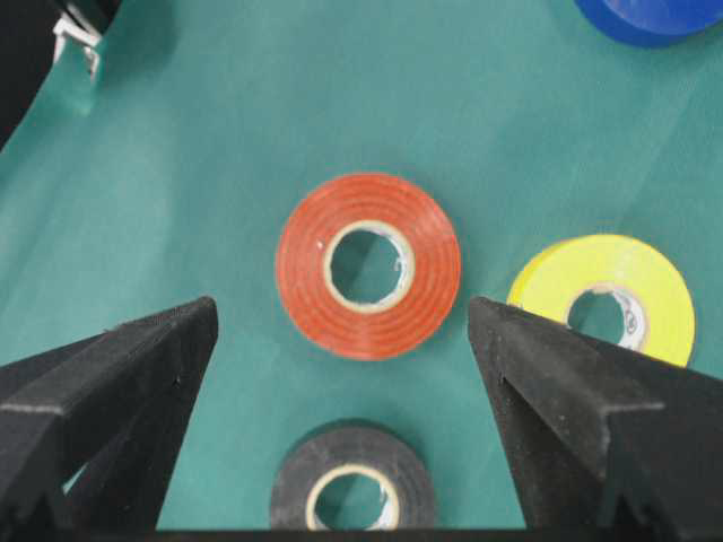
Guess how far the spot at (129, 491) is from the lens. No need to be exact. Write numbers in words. One hundred eighteen millimetres
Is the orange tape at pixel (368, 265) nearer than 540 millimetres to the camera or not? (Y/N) Y
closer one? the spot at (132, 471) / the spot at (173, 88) The spot at (132, 471)
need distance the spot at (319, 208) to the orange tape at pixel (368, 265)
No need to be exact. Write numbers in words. Thirty-four millimetres
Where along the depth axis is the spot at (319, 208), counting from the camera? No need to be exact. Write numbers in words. Two hundred eighty-three millimetres
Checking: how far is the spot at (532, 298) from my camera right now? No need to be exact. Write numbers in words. Two hundred ninety-one millimetres
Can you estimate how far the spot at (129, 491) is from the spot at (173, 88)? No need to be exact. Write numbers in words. Two hundred twelve millimetres
